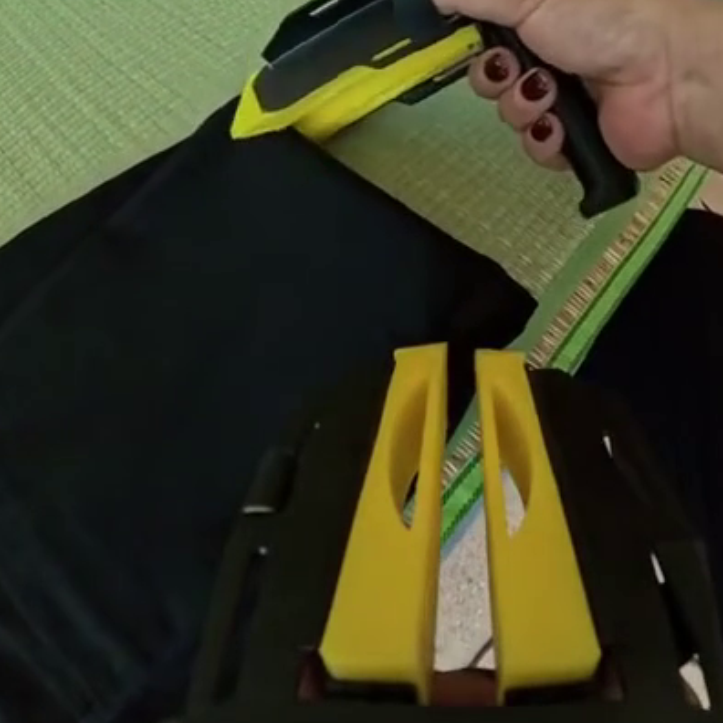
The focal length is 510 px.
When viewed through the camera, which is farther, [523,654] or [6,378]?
[6,378]

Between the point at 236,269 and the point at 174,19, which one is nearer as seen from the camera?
the point at 236,269

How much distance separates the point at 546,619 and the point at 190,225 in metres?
0.32

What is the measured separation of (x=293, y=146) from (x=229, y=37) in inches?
6.87

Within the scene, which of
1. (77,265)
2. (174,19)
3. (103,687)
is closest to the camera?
(103,687)

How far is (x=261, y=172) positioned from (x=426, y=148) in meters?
0.13

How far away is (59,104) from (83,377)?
0.26 m

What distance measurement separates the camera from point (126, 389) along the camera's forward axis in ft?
0.97

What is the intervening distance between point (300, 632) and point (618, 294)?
35.0 centimetres

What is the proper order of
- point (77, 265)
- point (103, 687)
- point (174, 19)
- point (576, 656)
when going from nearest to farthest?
1. point (576, 656)
2. point (103, 687)
3. point (77, 265)
4. point (174, 19)

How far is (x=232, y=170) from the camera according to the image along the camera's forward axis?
1.102ft

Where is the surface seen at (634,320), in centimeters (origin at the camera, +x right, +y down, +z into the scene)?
(19.6, -3.1, 33.4)

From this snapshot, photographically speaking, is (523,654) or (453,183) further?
(453,183)

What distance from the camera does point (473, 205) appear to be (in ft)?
1.17

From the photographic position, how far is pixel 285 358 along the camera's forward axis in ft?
0.98

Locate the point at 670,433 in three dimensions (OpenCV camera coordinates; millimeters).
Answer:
(205, 48, 298)

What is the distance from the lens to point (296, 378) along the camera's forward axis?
296mm

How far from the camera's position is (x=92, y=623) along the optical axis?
25.3 centimetres

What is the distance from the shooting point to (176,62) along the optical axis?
0.39 m

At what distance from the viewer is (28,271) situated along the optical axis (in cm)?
32.1

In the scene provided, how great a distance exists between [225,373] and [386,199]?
0.15 metres

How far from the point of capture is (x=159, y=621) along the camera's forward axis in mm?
257

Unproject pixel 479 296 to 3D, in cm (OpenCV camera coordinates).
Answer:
(7.4, -4.1, 31.6)
